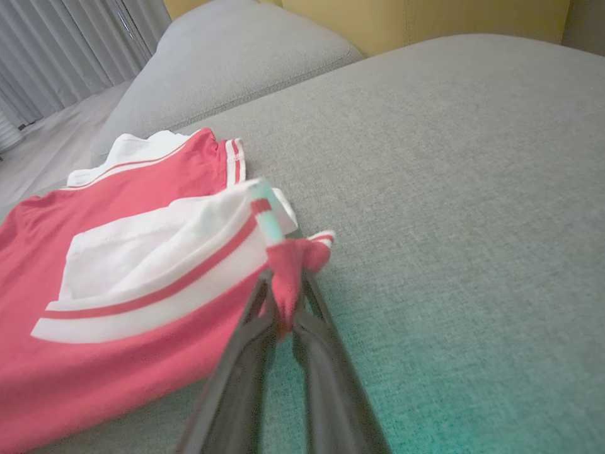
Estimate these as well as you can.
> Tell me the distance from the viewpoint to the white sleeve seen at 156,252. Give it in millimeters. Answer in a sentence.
The distance between the lens and the white sleeve seen at 156,252 is 146 millimeters.
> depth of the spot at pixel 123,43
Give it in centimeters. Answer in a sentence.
The spot at pixel 123,43 is at a depth of 298.0 centimeters.
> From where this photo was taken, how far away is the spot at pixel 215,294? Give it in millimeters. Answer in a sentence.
Looking through the camera, the spot at pixel 215,294 is about 129 millimeters away.
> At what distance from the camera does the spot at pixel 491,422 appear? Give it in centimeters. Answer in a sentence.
The spot at pixel 491,422 sits 9.9 centimeters from the camera.
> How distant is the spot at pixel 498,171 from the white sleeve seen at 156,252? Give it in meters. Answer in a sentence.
The 3D distance between the white sleeve seen at 156,252 and the spot at pixel 498,171 comes to 0.184 meters.
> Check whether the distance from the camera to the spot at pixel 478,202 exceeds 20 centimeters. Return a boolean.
False
